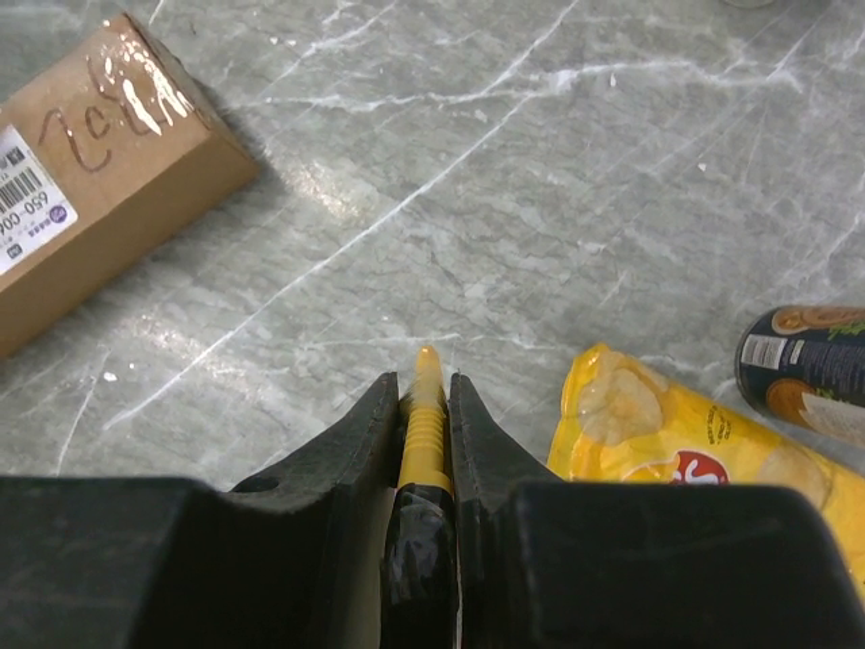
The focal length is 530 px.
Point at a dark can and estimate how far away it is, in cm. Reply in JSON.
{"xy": [811, 365], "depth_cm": 26.6}
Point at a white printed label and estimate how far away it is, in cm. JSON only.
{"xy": [27, 203], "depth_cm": 24.7}
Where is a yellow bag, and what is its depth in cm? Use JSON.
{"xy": [676, 446], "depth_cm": 29.2}
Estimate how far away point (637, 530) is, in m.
0.032
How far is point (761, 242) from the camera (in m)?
0.332
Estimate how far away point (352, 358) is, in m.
0.327
